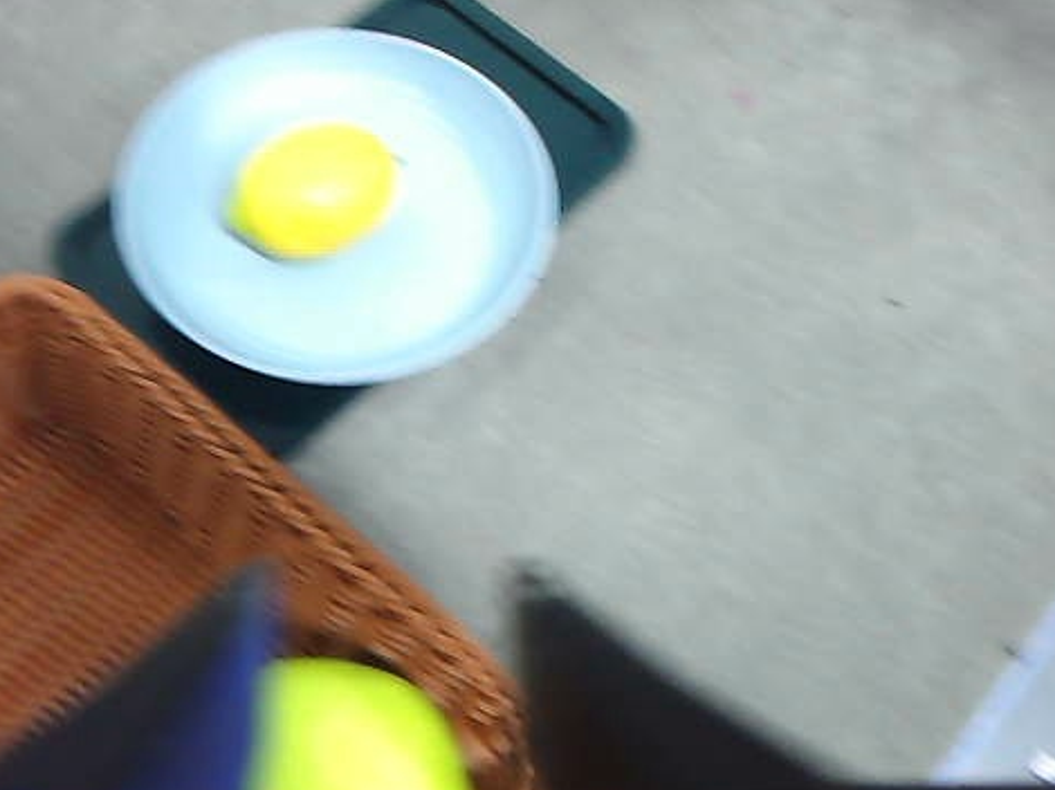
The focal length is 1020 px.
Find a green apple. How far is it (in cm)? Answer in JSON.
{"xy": [351, 779], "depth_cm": 30.8}
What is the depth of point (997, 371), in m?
0.47
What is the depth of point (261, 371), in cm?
44.8
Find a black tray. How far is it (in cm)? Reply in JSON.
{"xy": [530, 70], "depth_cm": 54.1}
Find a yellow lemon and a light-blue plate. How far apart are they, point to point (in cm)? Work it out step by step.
Yellow lemon: pixel (313, 189), depth ≈ 44.6 cm
Light-blue plate: pixel (441, 274), depth ≈ 48.1 cm
Difference across the image ≈ 6.7 cm
Depth difference = 48.1 - 44.6 = 3.5 cm
Distance = sqrt(difference across the image^2 + depth difference^2) = sqrt(6.7^2 + 3.5^2) = 7.6 cm
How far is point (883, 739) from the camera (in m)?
0.39
